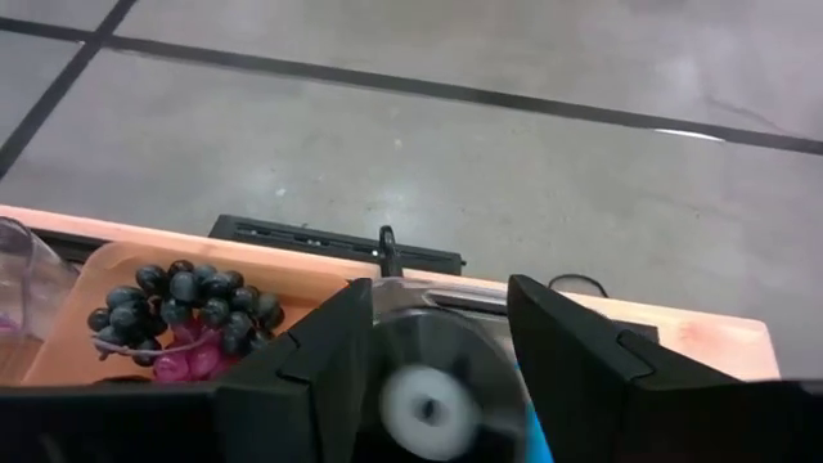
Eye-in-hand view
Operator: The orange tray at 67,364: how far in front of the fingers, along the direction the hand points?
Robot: About 12.4 cm
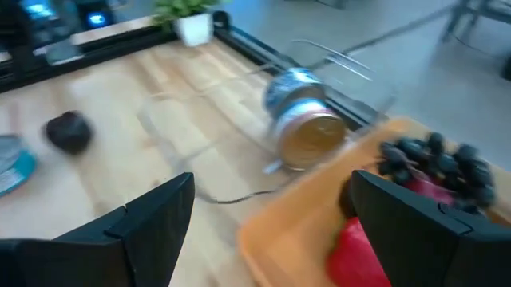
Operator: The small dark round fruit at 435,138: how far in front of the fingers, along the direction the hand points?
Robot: About 15.6 cm
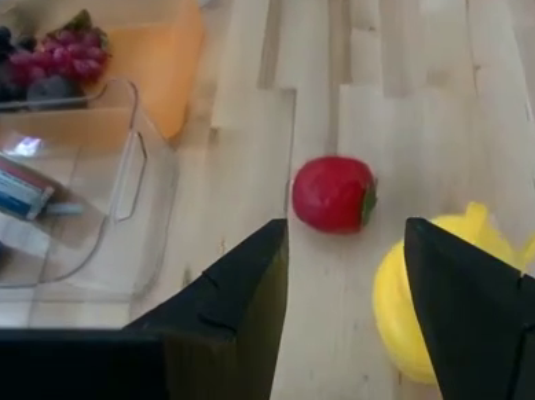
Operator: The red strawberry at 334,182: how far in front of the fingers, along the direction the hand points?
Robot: About 21.6 cm
